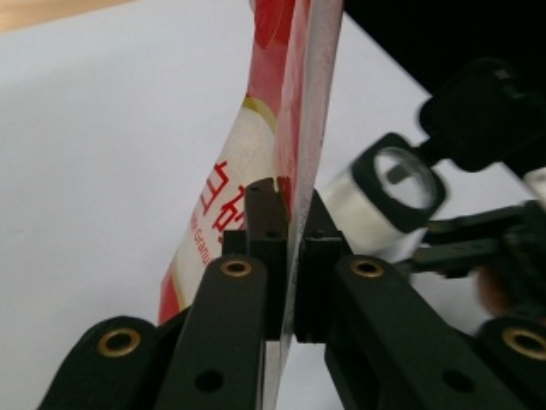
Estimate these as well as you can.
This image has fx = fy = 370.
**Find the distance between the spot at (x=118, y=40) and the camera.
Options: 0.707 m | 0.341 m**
0.341 m

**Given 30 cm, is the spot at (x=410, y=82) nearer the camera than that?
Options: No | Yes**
No

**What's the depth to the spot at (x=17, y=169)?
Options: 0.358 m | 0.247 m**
0.247 m

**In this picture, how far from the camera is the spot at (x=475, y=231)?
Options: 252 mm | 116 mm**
252 mm

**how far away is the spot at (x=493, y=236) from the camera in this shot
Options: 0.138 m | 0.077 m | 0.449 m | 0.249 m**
0.249 m

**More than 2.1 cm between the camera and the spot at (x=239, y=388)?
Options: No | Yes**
Yes

